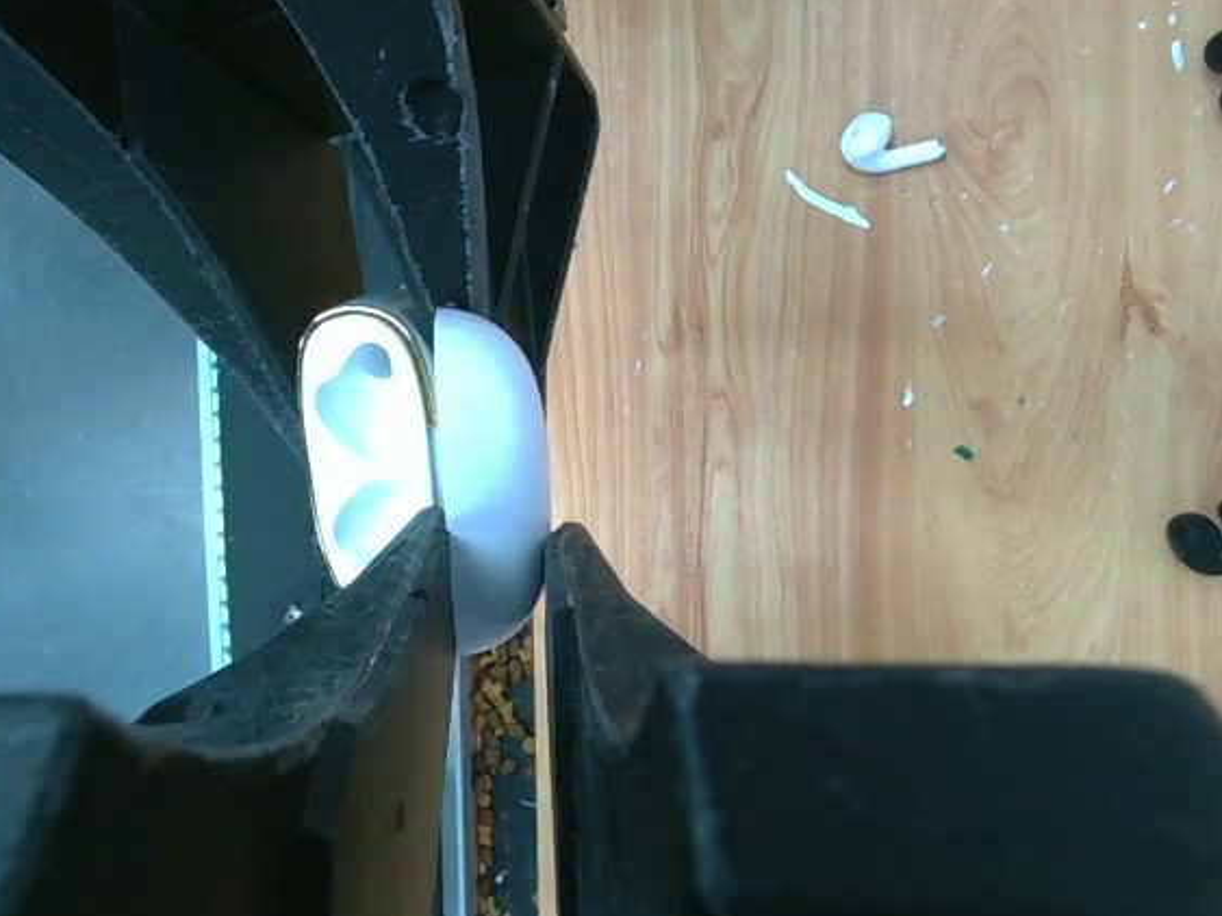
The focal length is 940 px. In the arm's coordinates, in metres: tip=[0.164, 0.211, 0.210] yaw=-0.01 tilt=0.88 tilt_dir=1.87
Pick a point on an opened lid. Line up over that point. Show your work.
Opened lid: pixel (491, 472)
Where the gripper would land: (500, 535)
Error right in the image: about 0.000 m
Error up in the image: about 0.010 m
Image right, in the arm's axes = (cos(yaw), sin(yaw)) = (cos(-0.01), sin(-0.01)) = (1.000, -0.010)
Image up, in the arm's axes = (-sin(yaw), cos(yaw)) = (0.010, 1.000)
Move = error right * image right + error up * image up = 0.000 * (1.000, -0.010) + 0.010 * (0.010, 1.000) = (0.000, 0.010) m
Goal = tip + move = (0.164, 0.211) + (0.000, 0.010) = (0.164, 0.221) m
Length of the move = sqrt(0.000^2 + 0.010^2) = 0.010 m
Lined up already (within 0.02 m)? 0.010 < 0.02, so yes
